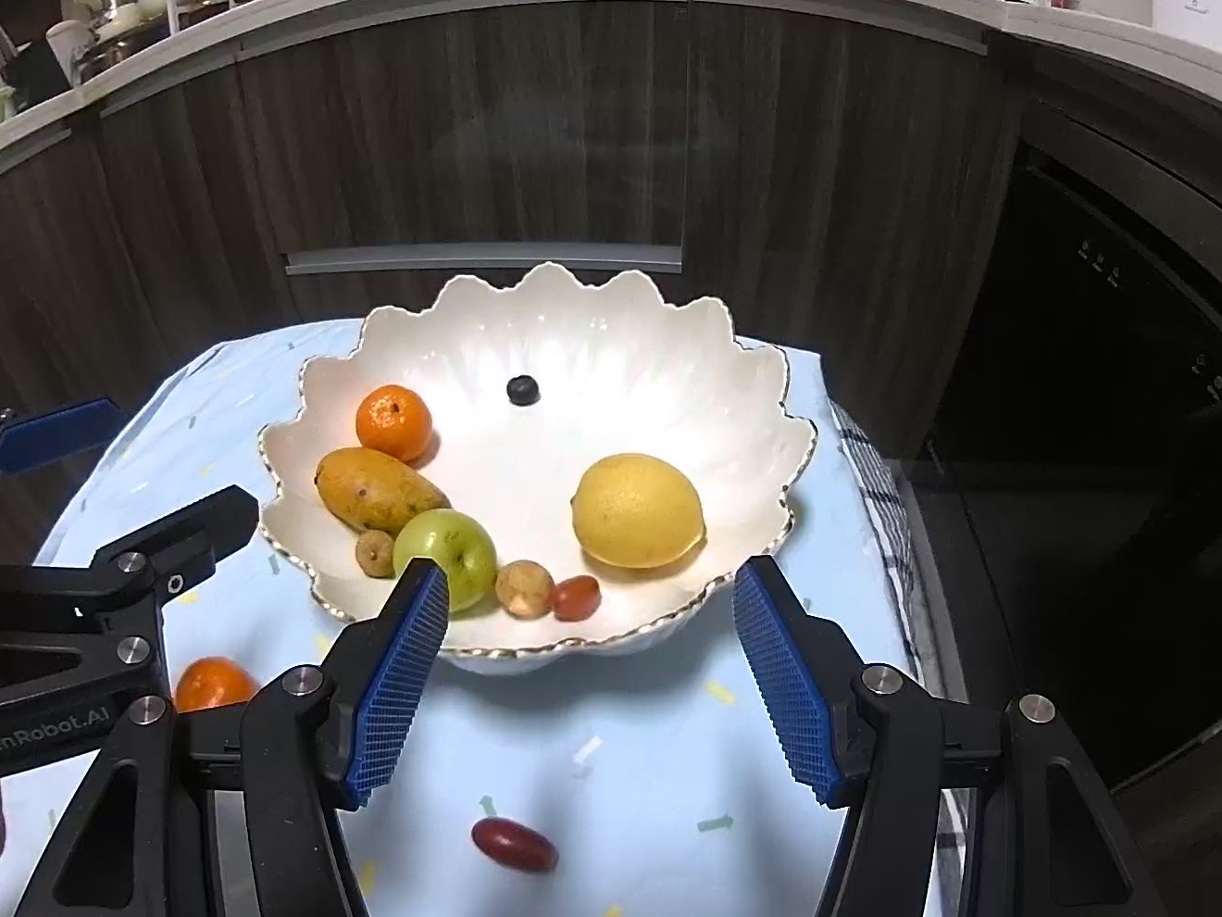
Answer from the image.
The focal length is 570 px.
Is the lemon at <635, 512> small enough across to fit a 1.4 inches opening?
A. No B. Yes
A
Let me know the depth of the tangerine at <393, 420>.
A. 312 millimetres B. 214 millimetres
A
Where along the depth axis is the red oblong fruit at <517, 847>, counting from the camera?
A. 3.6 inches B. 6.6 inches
B
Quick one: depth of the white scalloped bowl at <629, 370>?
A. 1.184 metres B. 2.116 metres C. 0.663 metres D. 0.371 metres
D
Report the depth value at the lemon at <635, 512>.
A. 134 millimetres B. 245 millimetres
B
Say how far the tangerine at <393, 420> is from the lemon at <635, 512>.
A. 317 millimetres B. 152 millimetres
B
